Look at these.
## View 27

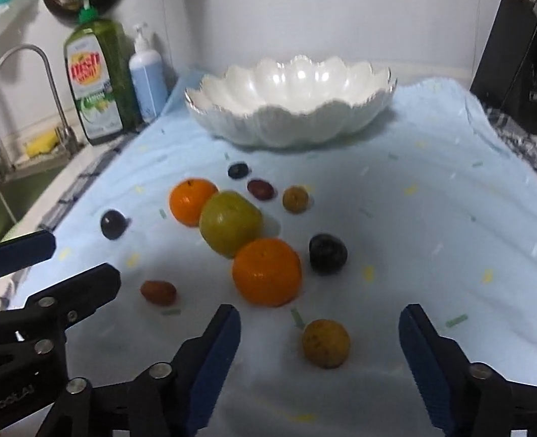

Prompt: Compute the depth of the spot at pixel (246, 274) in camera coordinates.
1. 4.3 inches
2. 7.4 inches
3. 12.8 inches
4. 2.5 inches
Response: 2.

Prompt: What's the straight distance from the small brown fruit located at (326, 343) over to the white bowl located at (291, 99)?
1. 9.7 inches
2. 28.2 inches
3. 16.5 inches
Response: 3.

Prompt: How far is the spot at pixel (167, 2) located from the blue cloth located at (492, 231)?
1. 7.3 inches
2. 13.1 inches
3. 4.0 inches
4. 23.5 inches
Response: 4.

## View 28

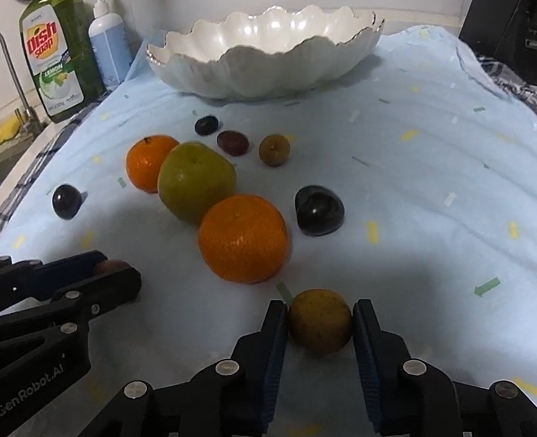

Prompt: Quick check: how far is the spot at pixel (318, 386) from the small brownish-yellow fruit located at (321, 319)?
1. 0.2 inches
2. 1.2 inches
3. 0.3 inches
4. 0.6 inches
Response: 2.

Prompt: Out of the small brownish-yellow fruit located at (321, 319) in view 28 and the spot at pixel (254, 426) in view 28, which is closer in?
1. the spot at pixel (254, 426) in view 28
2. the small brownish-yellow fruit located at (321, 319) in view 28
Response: 1.

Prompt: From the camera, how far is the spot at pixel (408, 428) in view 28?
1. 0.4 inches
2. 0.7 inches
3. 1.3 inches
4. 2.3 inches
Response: 4.

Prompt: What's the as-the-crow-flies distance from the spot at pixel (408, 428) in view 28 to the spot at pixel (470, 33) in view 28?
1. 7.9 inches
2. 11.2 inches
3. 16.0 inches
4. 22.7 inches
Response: 4.

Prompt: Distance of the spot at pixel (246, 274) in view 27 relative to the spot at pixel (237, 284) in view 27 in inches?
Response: 0.5 inches.

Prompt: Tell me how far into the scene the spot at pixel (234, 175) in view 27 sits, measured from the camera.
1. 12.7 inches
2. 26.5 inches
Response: 1.

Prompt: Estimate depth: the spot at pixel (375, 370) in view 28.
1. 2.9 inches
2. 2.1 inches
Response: 1.

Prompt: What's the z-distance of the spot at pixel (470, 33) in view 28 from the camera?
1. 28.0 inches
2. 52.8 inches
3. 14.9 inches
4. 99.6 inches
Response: 3.

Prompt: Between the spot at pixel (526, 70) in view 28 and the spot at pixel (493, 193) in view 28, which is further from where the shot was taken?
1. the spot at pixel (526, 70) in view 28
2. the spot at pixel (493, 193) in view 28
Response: 1.

